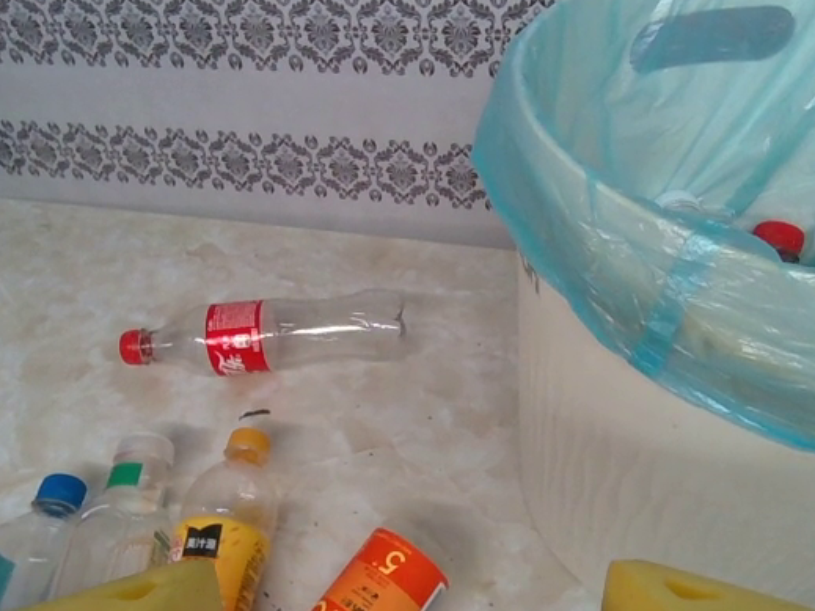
[request] Is a small rightward camera yaw a good way to centre the bin at x=660, y=445?
[reply] Yes
[request] If the arm picks up the yellow-cap juice bottle at x=228, y=555 and sets it down on the blue-cap bottle at x=16, y=547, is its sideways motion in the image rightward?
[reply] No
[request] Hit the red-label bottle at x=267, y=330 sideways toward the nearest side edge of the frame. Which way is that, left or right?
[reply] Left
[request] A vertical partition drawn in the image halfway between the blue-cap bottle at x=16, y=547 and the red-label bottle at x=267, y=330 splits the picture in two. Which part holds the blue-cap bottle at x=16, y=547: right or left?
[reply] Left
